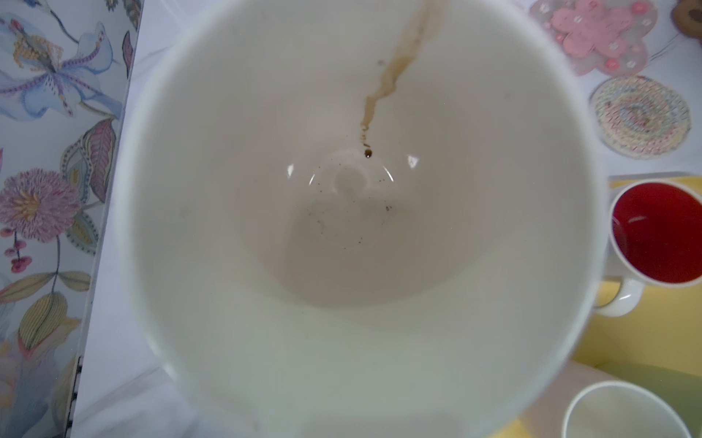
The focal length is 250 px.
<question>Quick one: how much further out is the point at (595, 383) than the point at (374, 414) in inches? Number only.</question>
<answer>4</answer>
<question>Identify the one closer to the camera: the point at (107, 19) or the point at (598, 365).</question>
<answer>point at (598, 365)</answer>
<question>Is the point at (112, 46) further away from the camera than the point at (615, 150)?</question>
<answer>yep</answer>
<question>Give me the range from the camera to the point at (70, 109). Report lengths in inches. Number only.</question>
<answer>14</answer>
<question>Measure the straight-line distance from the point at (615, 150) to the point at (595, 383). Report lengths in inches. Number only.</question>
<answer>11</answer>
